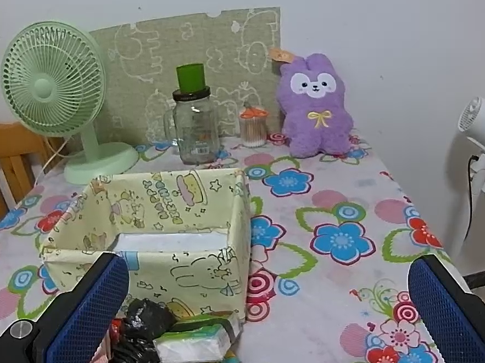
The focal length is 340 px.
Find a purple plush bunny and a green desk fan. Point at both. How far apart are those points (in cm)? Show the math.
Purple plush bunny: at (317, 123), depth ≈ 62.4 cm
Green desk fan: at (51, 66), depth ≈ 46.5 cm
Offset in the image plane ≈ 46.0 cm
Depth offset = 62.4 − 46.5 = 15.9 cm
Distance = √(offset in the image plane² + depth offset²) = √(46.0² + 15.9²) = 48.7 cm
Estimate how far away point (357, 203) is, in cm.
48.7
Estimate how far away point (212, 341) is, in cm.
22.4
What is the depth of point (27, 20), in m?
0.619
